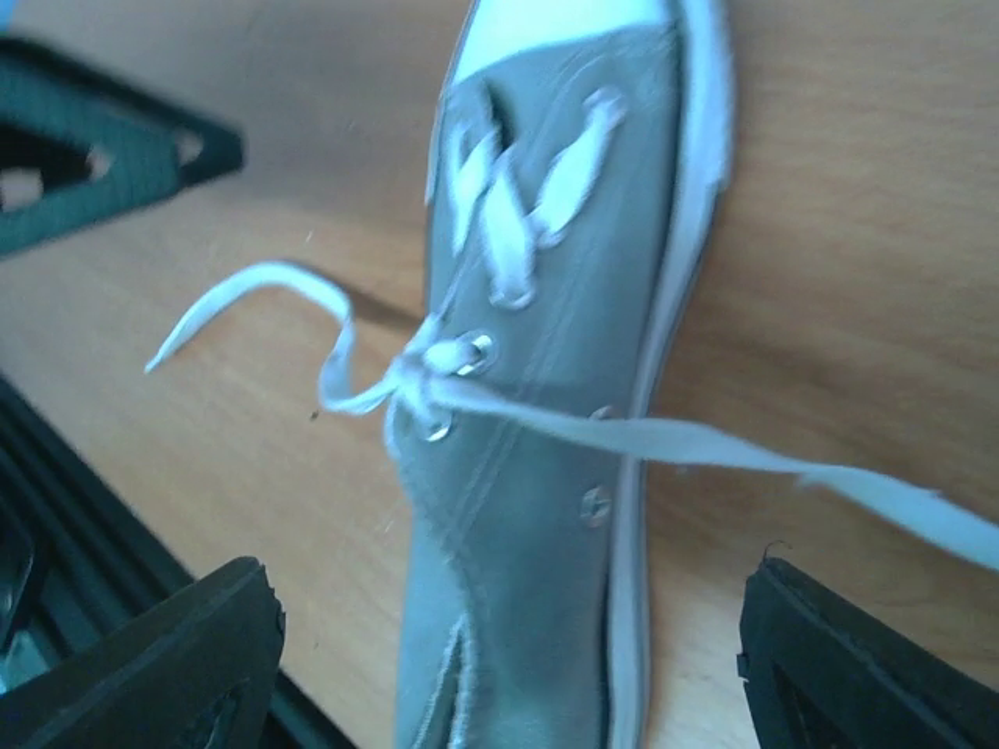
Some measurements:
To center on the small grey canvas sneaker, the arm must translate right.
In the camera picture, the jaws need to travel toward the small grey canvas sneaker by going up.
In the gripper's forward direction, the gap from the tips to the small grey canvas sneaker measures 3 in.
